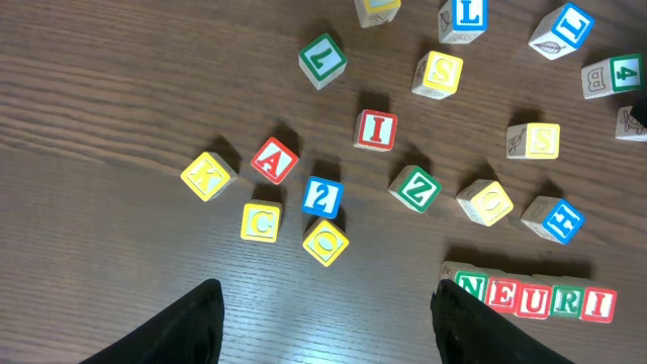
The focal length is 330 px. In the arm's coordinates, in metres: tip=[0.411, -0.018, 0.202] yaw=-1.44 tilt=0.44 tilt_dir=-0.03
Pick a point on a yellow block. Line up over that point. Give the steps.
Yellow block: pixel (327, 241)
Where the gripper would land: (307, 213)
Error right in the image: about 0.017 m
Error up in the image: about -0.019 m
Image right, in the arm's axes = (cos(yaw), sin(yaw)) = (cos(-1.44), sin(-1.44)) = (0.130, -0.991)
Image up, in the arm's axes = (-sin(yaw), cos(yaw)) = (0.991, 0.130)
Move = error right * image right + error up * image up = 0.017 * (0.130, -0.991) + (-0.019) * (0.991, 0.130) = (-0.017, -0.019) m
Goal = tip + move = (0.411, -0.018) + (-0.017, -0.019) = (0.394, -0.037) m
Length of the move = sqrt((-0.017)^2 + (-0.019)^2) = 0.025 m
Lined up before moving (within 0.02 m)? 0.025 >= 0.02, so no
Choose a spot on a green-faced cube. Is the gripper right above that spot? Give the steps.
Green-faced cube: pixel (321, 59)
Where the gripper would land: (307, 213)
Error right in the image: about 0.010 m
Error up in the image: about 0.130 m
Image right, in the arm's axes = (cos(yaw), sin(yaw)) = (cos(-1.44), sin(-1.44)) = (0.130, -0.991)
Image up, in the arm's axes = (-sin(yaw), cos(yaw)) = (0.991, 0.130)
Move = error right * image right + error up * image up = 0.010 * (0.130, -0.991) + 0.130 * (0.991, 0.130) = (0.130, 0.007) m
Goal = tip + move = (0.411, -0.018) + (0.130, 0.007) = (0.541, -0.011) m
Length of the move = sqrt(0.130^2 + 0.007^2) = 0.130 m
Lined up (within 0.02 m)? 0.130 >= 0.02, so no
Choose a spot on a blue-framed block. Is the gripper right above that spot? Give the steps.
Blue-framed block: pixel (315, 210)
Where the gripper would land: (307, 213)
Error right in the image: about 0.007 m
Error up in the image: about 0.006 m
Image right, in the arm's axes = (cos(yaw), sin(yaw)) = (cos(-1.44), sin(-1.44)) = (0.130, -0.991)
Image up, in the arm's axes = (-sin(yaw), cos(yaw)) = (0.991, 0.130)
Move = error right * image right + error up * image up = 0.007 * (0.130, -0.991) + 0.006 * (0.991, 0.130) = (0.007, -0.006) m
Goal = tip + move = (0.411, -0.018) + (0.007, -0.006) = (0.418, -0.024) m
Length of the move = sqrt(0.007^2 + (-0.006)^2) = 0.009 m
Lined up (within 0.02 m)? 0.009 < 0.02, so yes
